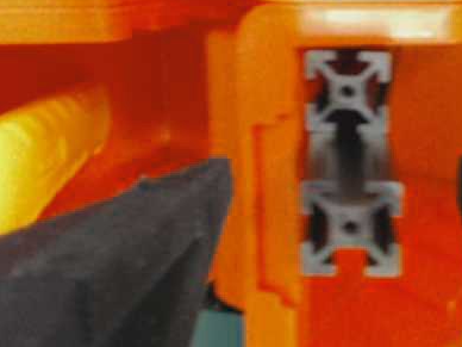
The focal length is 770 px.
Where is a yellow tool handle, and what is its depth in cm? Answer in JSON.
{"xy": [26, 153], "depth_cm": 21.9}
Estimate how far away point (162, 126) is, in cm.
36.7
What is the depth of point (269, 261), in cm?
20.2
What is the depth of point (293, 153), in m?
0.192
